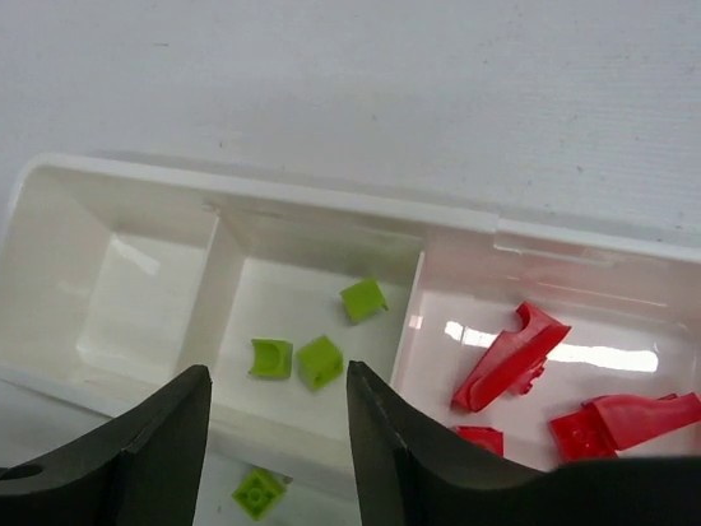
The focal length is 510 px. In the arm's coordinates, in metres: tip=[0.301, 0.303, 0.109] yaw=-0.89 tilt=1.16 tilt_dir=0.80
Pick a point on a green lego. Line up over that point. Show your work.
Green lego: pixel (320, 357)
Spot straight below the gripper: (333, 397)
Error right in the image ~ -0.003 m
Error up in the image ~ 0.017 m
Image right, in the arm's axes = (cos(yaw), sin(yaw)) = (cos(-0.89), sin(-0.89)) = (0.629, -0.777)
Image up, in the arm's axes = (-sin(yaw), cos(yaw)) = (0.777, 0.629)
Move = error right * image right + error up * image up = -0.003 * (0.629, -0.777) + 0.017 * (0.777, 0.629) = (0.011, 0.013) m
Target = tip + move = (0.301, 0.303) + (0.011, 0.013) = (0.312, 0.316) m
Distance to move = sqrt(0.011**2 + 0.013**2) = 0.017 m
Lined up before the move (within 0.02 m)? 0.017 < 0.02, so yes
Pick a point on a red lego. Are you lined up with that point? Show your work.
Red lego: pixel (513, 362)
Spot straight below the gripper: (333, 397)
Error right in the image ~ 0.071 m
Error up in the image ~ 0.007 m
Image right, in the arm's axes = (cos(yaw), sin(yaw)) = (cos(-0.89), sin(-0.89)) = (0.629, -0.777)
Image up, in the arm's axes = (-sin(yaw), cos(yaw)) = (0.777, 0.629)
Move = error right * image right + error up * image up = 0.071 * (0.629, -0.777) + 0.007 * (0.777, 0.629) = (0.050, -0.051) m
Target = tip + move = (0.301, 0.303) + (0.050, -0.051) = (0.351, 0.252) m
Distance to move = sqrt(0.050**2 + (-0.051)**2) = 0.071 m
Lined up (within 0.02 m)? 0.071 >= 0.02, so no
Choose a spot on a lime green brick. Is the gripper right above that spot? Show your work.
Lime green brick: pixel (260, 490)
Spot straight below the gripper: (333, 397)
Error right in the image ~ -0.032 m
Error up in the image ~ -0.038 m
Image right, in the arm's axes = (cos(yaw), sin(yaw)) = (cos(-0.89), sin(-0.89)) = (0.629, -0.777)
Image up, in the arm's axes = (-sin(yaw), cos(yaw)) = (0.777, 0.629)
Move = error right * image right + error up * image up = -0.032 * (0.629, -0.777) + (-0.038) * (0.777, 0.629) = (-0.050, 0.001) m
Target = tip + move = (0.301, 0.303) + (-0.050, 0.001) = (0.251, 0.304) m
Distance to move = sqrt((-0.050)**2 + 0.001**2) = 0.050 m
Lined up (within 0.02 m)? 0.050 >= 0.02, so no
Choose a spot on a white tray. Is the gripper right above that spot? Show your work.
White tray: pixel (138, 273)
Spot straight below the gripper: (333, 397)
Error right in the image ~ -0.101 m
Error up in the image ~ 0.068 m
Image right, in the arm's axes = (cos(yaw), sin(yaw)) = (cos(-0.89), sin(-0.89)) = (0.629, -0.777)
Image up, in the arm's axes = (-sin(yaw), cos(yaw)) = (0.777, 0.629)
Move = error right * image right + error up * image up = -0.101 * (0.629, -0.777) + 0.068 * (0.777, 0.629) = (-0.011, 0.121) m
Target = tip + move = (0.301, 0.303) + (-0.011, 0.121) = (0.290, 0.424) m
Distance to move = sqrt((-0.011)**2 + 0.121**2) = 0.121 m
Lined up (within 0.02 m)? 0.121 >= 0.02, so no
